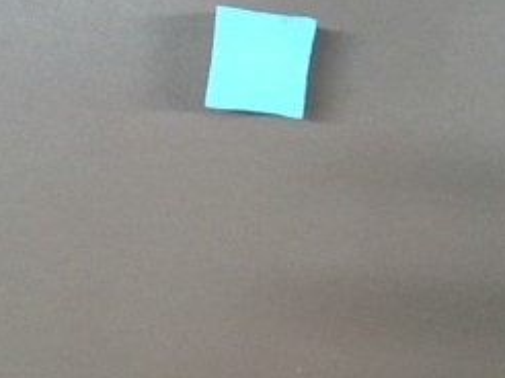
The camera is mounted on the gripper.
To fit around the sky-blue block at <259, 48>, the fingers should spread 6 cm.
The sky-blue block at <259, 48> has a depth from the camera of 47 cm.
